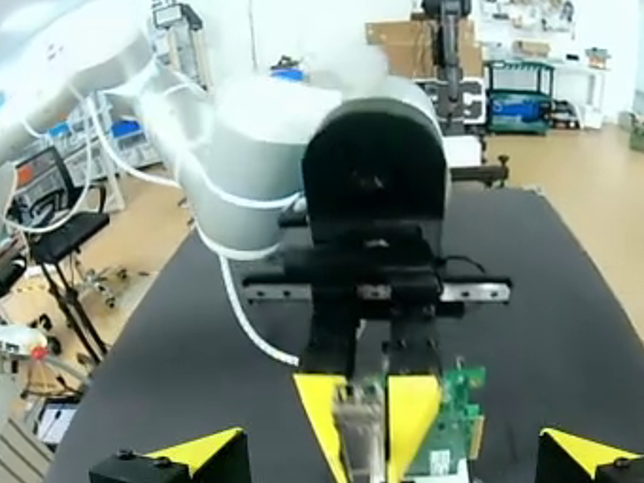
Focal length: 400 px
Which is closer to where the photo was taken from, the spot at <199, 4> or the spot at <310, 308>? The spot at <310, 308>.
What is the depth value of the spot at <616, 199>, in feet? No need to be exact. 7 feet.
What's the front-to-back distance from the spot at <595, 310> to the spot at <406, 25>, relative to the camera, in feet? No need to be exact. 8 feet.
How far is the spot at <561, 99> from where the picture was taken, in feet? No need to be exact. 11 feet.
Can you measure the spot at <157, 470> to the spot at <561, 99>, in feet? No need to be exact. 15 feet.
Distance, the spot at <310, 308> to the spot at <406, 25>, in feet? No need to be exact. 10 feet.
